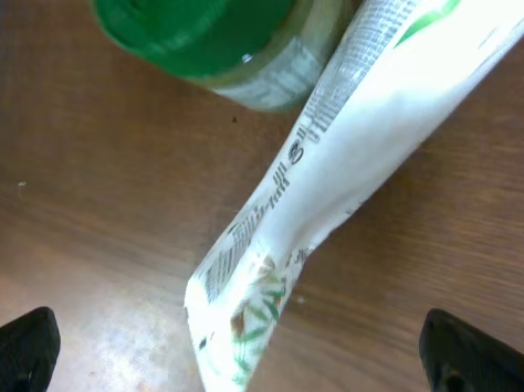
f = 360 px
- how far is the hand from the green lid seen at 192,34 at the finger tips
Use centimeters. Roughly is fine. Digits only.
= 8
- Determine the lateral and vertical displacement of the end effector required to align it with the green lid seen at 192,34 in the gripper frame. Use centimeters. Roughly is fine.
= 1 left, 7 up
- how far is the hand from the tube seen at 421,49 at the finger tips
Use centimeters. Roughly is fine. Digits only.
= 9
